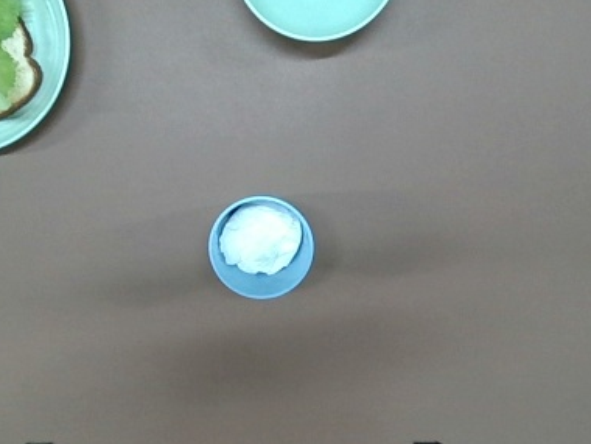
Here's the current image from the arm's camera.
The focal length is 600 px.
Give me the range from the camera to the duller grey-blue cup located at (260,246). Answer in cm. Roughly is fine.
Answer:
Estimated at 53 cm.
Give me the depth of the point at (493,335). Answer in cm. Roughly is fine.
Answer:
Somewhere near 57 cm.
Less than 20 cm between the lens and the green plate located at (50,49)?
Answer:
No.
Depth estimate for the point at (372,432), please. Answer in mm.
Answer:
Roughly 582 mm.
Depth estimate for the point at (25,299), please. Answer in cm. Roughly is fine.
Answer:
Looks like 55 cm.
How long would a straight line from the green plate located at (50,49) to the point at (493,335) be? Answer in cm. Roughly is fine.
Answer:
They're about 48 cm apart.
